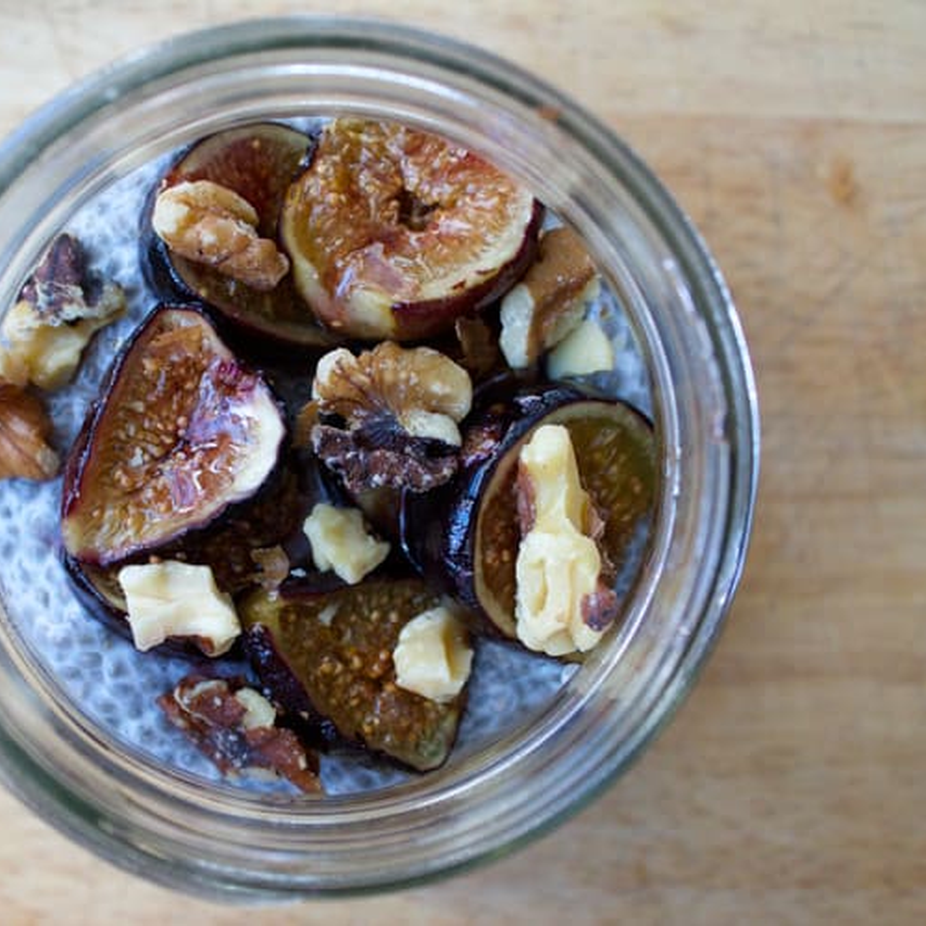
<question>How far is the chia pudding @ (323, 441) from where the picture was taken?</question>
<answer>Around 9.4 in.</answer>
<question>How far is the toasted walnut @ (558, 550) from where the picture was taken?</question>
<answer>Around 9.2 in.</answer>
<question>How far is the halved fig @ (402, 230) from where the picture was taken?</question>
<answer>Around 10.2 in.</answer>
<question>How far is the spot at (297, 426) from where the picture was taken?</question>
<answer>Around 9.8 in.</answer>
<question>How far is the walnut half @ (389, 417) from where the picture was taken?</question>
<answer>Around 9.3 in.</answer>
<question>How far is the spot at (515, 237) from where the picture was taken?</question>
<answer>Around 9.8 in.</answer>
